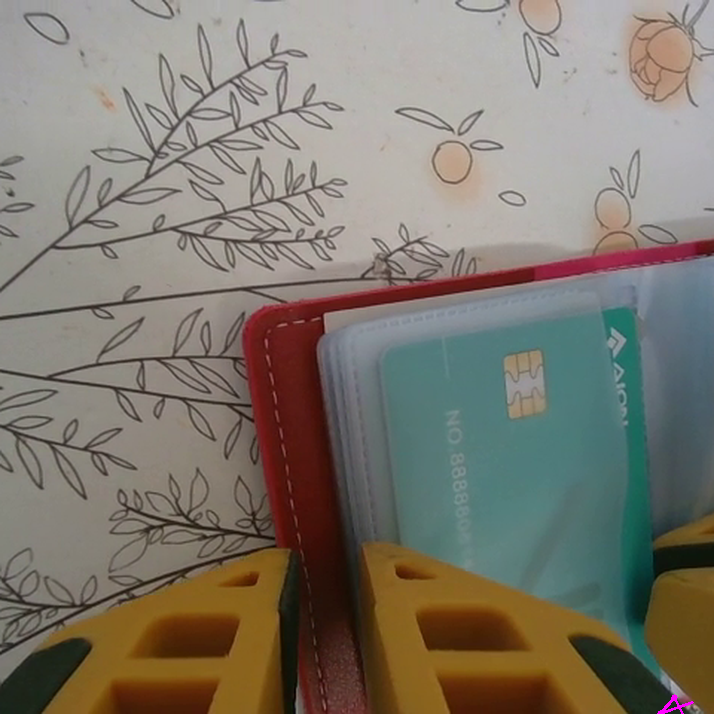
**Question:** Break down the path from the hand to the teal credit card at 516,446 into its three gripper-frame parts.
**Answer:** Roughly 32 millimeters right, 15 millimeters up and 15 millimeters forward.

